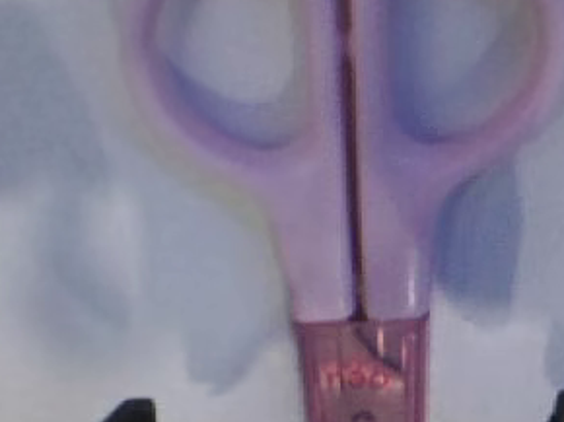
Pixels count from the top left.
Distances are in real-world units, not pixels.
distance from pixel (302, 201) to pixel (520, 327): 3.6 centimetres
line length pixel (502, 76) to pixel (251, 319): 4.9 centimetres
pixel (502, 76) distance to camera: 11.8 centimetres
pixel (41, 261) distance from viewpoint: 13.7 centimetres
spatial distance pixel (257, 72) to pixel (41, 261): 4.2 centimetres
distance camera to pixel (325, 69): 11.8 centimetres
pixel (257, 72) observed depth: 12.1 centimetres
